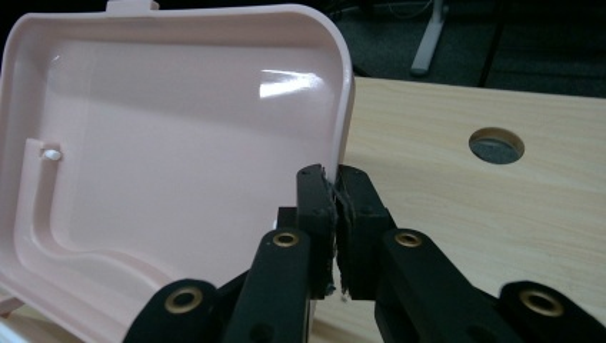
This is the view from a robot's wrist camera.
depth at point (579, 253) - 24.1 cm
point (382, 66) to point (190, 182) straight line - 137.9 cm
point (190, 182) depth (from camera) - 18.8 cm
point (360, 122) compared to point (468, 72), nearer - Point (360, 122)
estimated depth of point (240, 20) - 14.3 cm
